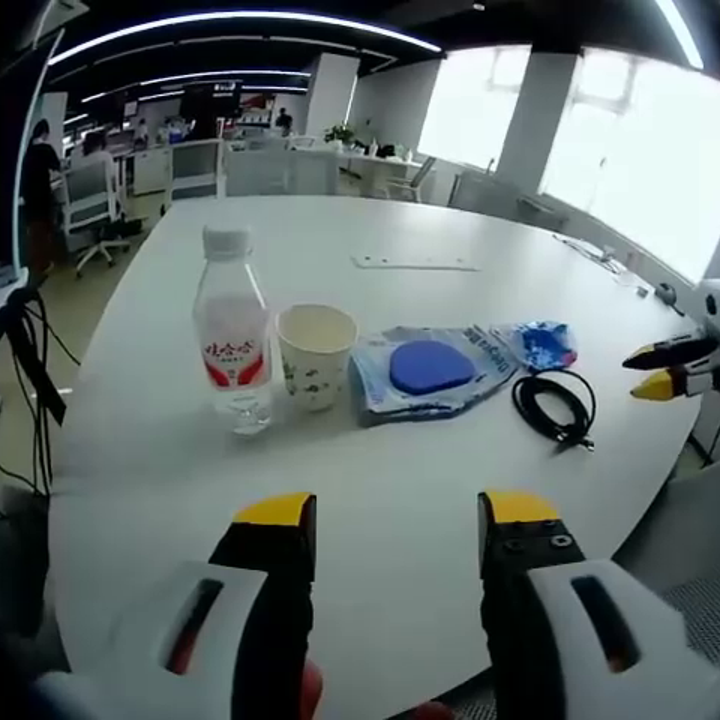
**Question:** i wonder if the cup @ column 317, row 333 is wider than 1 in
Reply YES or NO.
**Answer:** YES

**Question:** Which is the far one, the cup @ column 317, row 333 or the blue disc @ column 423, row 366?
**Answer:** blue disc

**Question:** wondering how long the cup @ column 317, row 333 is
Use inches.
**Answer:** 3.8

